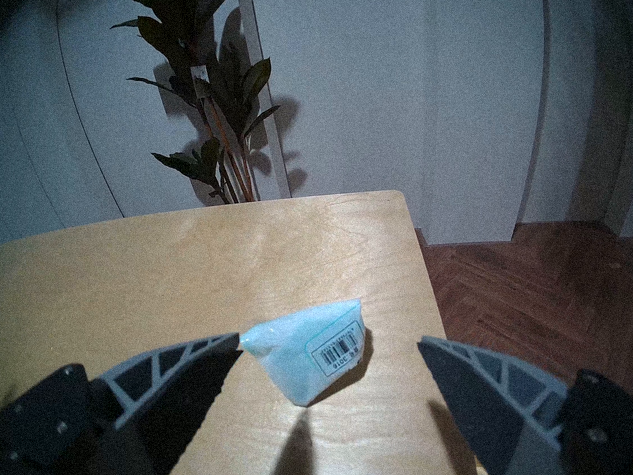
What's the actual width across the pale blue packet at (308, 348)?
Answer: About 52 mm.
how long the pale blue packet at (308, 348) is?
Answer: About 77 mm.
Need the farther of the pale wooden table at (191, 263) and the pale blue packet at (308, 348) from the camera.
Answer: The pale wooden table.
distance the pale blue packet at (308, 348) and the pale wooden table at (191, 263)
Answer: About 238 mm.
